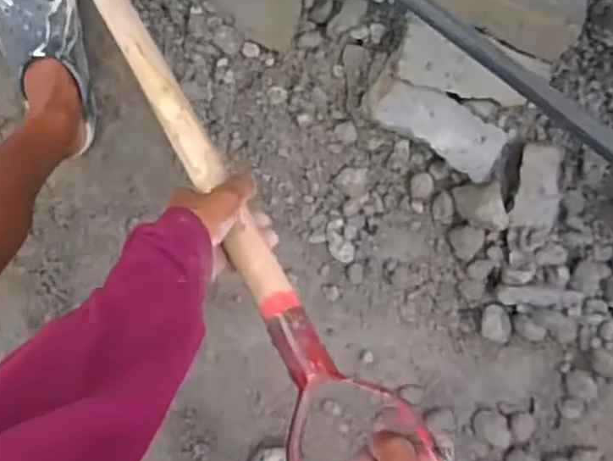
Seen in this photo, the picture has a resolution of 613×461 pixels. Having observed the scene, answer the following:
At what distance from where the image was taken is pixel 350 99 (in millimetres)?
932

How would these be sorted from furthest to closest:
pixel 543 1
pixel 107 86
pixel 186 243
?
1. pixel 107 86
2. pixel 543 1
3. pixel 186 243

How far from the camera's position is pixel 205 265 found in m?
0.531

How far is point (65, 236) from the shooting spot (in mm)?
975

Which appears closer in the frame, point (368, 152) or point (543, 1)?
point (543, 1)

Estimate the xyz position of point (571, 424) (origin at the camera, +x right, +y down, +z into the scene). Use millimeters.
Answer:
(416, 308, 1102)

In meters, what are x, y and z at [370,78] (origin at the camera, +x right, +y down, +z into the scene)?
(0.081, -0.199, 0.891)

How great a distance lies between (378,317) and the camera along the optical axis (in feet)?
3.480

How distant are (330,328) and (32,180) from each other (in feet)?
1.712

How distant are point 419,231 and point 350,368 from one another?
240 mm

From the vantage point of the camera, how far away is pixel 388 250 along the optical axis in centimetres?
103.3

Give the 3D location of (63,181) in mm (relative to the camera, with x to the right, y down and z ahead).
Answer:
(-357, -71, 957)

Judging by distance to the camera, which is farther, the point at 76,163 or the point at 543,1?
the point at 76,163

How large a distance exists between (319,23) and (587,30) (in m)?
0.349

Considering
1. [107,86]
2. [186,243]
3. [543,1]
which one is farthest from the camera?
[107,86]

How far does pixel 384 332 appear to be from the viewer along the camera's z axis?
1.065 metres

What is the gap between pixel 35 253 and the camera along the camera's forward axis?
97.1 centimetres

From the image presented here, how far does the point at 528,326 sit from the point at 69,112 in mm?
747

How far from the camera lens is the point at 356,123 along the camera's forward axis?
942 millimetres

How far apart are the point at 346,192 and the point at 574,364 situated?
0.460 m

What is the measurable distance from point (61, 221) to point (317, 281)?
0.396 metres

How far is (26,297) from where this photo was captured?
97.6cm
